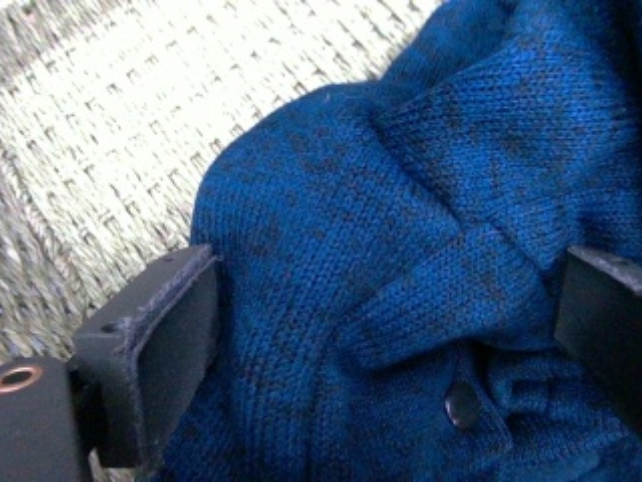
> Which one is deeper in the image, the basket at pixel (53, 151) or the blue cardigan at pixel (406, 181)?
The basket
> What's the z-distance of the small dark button at pixel (464, 402) from the camera?
10 centimetres
> Does point (470, 388) lie beyond 4 centimetres of the camera? Return a boolean.
True
> Distance of point (594, 109) from the lens?
8 centimetres
> Does point (606, 237) sit beyond the 15 centimetres mark from the camera? Return a boolean.
False
> Judging by depth only, is point (205, 35) nearer to the viewer than point (610, 55)? Return a boolean.
False
> how far is the basket at pixel (53, 151) from point (606, 237) in real life
21 centimetres
> Say how far the blue cardigan at pixel (406, 181) is from point (470, 388).
5 centimetres
